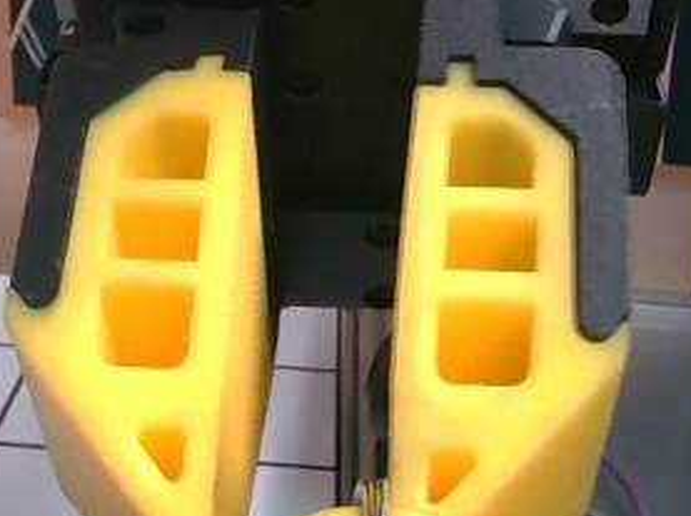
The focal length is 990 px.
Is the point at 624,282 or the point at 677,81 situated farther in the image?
the point at 677,81

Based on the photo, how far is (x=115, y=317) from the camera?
0.114 meters

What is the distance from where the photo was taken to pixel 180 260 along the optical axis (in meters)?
0.114

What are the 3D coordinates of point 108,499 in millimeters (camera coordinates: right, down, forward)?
(-25, 26, 108)

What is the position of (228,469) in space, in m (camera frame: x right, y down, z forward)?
(-0.013, 0.023, 0.108)

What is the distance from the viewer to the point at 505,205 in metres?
0.115

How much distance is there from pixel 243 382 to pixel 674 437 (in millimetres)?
570

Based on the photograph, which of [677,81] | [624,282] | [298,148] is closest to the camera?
[624,282]

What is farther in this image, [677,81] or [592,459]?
[677,81]

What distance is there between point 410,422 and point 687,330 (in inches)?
27.60

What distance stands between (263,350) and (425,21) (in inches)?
2.00

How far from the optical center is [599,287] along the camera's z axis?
0.110 metres

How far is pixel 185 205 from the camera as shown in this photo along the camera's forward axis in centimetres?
11.7

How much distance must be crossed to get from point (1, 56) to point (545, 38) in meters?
0.679

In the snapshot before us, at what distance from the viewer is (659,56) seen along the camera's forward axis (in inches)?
6.19

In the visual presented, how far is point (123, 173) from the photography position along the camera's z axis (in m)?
0.121

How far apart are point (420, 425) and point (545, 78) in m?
0.049

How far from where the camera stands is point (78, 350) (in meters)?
0.108

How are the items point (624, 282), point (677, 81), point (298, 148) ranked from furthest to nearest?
1. point (677, 81)
2. point (298, 148)
3. point (624, 282)

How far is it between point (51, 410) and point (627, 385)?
0.617m

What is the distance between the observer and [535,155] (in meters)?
0.119

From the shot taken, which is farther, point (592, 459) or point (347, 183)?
point (347, 183)

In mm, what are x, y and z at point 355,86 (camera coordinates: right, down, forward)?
(2, -26, 150)
